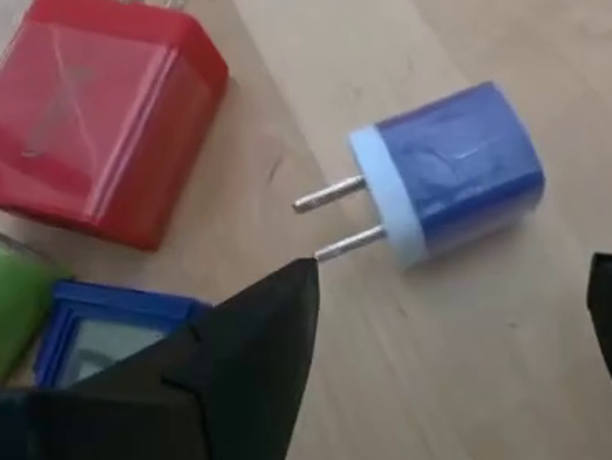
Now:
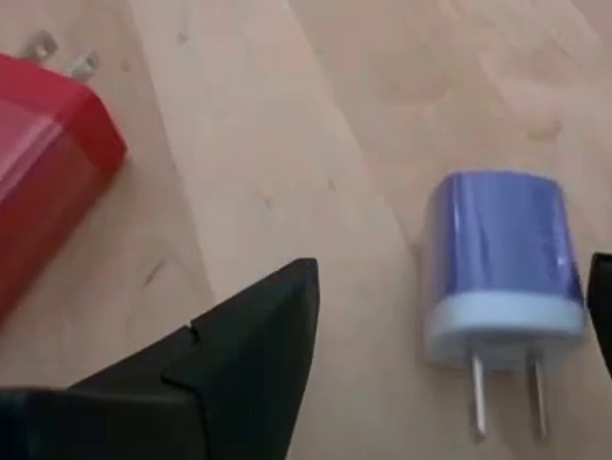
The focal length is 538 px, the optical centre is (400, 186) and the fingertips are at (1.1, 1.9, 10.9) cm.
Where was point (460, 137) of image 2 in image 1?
out of view
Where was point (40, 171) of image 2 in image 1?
[168, 92]
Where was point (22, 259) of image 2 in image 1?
[171, 170]
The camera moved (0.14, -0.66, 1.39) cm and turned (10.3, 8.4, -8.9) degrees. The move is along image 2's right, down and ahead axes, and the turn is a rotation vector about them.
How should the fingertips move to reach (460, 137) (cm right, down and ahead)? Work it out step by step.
Same point in image 1: out of view, so can't triangulate
Estimated depth ≈ 15.3 cm
Right of the camera = (x − centre x) × depth / focal length = (460 − 400) × 15.3 / 538 = 1.7 cm
Down from the camera = (y − centre y) × depth / focal length = (137 − 186) × 15.3 / 538 = -1.4 cm
From the fingertips = (right, down, depth) − fingertips = (1.7, -1.4, 15.3) − (1.1, 1.9, 10.9) = (0.6, -3.3, 4.4) cm
Is that point where the fingertips would close? no
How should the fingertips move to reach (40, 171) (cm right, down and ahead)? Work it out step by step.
Same point in image 1: (168, 92)
Lens distortion: small
With the camera's turn undone = (168, 92) rotated by (-10.3, -8.4, 8.9) degrees = (85, 143)
Shift in x = 85 − 40 = 45 px
Pixels from centre = 85 − 400 = -315 px
Depth = (focal length × move right − pixels from centre × move ahead) / shift = (538 × 0.14 − (-315) × 1.39) / 45 = (75.32 − (-437.85)) / 45 = 513.17 / 45 = 11.4 cm
Right of the camera = (x − centre x) × depth / focal length = (40 − 400) × 11.4 / 538 = -7.6 cm
Down from the camera = (y − centre y) × depth / focal length = (171 − 186) × 11.4 / 538 = -0.3 cm
From the fingertips = (right, down, depth) − fingertips = (-7.6, -0.3, 11.4) − (1.1, 1.9, 10.9) = (-8.7, -2.2, 0.5) cm
Is that point where the fingertips would close? no
